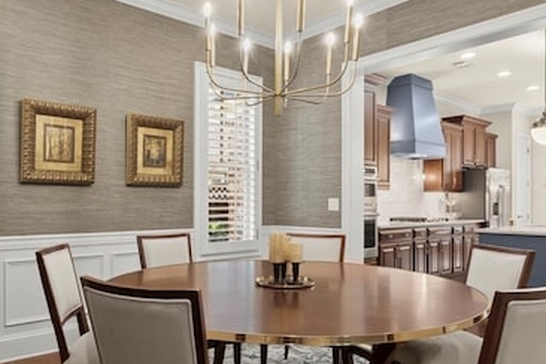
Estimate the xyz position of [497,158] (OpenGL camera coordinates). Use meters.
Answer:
(3.88, 0.38, -8.81)

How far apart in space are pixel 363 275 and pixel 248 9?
2.76 metres

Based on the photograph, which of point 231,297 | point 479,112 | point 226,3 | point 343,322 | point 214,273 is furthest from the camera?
point 479,112

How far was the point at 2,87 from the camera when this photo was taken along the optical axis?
3.21 meters

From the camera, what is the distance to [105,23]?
3.79 m

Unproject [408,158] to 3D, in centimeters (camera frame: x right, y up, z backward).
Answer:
(196, 32, -729)

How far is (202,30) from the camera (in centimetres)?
445

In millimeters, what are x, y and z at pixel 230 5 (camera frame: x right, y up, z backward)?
(-389, 1539, -4256)

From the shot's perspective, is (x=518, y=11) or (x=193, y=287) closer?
(x=193, y=287)

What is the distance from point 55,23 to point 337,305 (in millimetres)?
3011

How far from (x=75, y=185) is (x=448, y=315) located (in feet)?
9.41

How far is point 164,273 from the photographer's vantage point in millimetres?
2464

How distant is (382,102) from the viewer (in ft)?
22.9

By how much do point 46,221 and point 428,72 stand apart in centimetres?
516

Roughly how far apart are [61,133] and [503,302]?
3149 mm

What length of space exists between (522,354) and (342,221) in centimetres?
316

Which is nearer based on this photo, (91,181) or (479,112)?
(91,181)

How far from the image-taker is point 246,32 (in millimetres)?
4783

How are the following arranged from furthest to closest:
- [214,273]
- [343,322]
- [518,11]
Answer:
[518,11] > [214,273] > [343,322]

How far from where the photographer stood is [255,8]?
14.1ft

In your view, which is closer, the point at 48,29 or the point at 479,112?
the point at 48,29

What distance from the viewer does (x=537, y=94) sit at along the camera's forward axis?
8.05 meters

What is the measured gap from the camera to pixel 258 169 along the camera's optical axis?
489 centimetres
